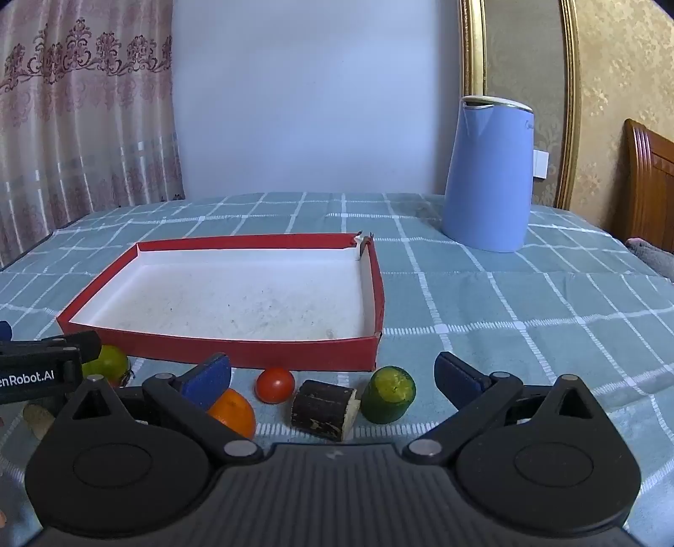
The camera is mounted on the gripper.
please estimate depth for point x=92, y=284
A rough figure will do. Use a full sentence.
From the viewpoint of this photo, point x=92, y=284 is 0.29 m away.

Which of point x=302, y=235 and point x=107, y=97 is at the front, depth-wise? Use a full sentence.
Between point x=302, y=235 and point x=107, y=97, the one closer to the camera is point x=302, y=235.

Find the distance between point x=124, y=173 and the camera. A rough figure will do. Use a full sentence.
From the lens, point x=124, y=173 is about 1.06 m away.

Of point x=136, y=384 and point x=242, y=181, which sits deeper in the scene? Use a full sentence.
Between point x=136, y=384 and point x=242, y=181, the one lying at greater depth is point x=242, y=181.

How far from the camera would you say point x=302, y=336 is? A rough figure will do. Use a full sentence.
In camera coordinates, point x=302, y=336 has a depth of 0.27 m.

